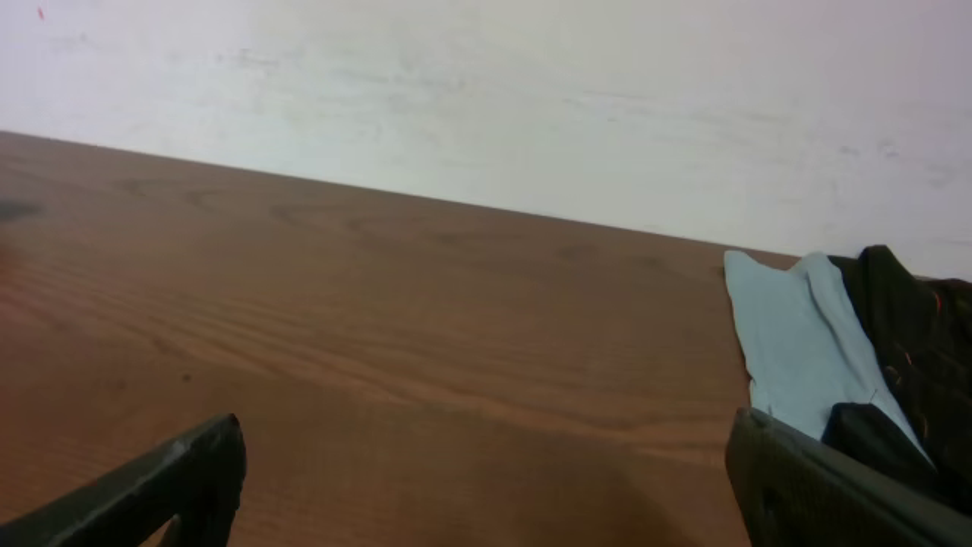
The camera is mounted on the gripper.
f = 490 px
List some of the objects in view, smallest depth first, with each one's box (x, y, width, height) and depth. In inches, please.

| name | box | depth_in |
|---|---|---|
| black cloth | [822, 403, 130, 101] | 12.6 |
| light blue cloth | [724, 251, 199, 202] | 16.7 |
| black cloth | [832, 246, 140, 268] | 17.3 |

